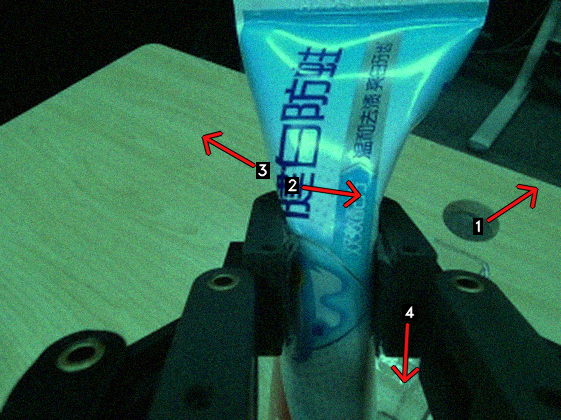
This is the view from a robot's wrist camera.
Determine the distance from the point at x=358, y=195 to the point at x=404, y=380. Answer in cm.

23 centimetres

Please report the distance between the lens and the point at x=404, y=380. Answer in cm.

26 centimetres

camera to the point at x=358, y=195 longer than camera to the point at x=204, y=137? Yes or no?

No

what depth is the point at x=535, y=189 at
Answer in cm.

36 centimetres

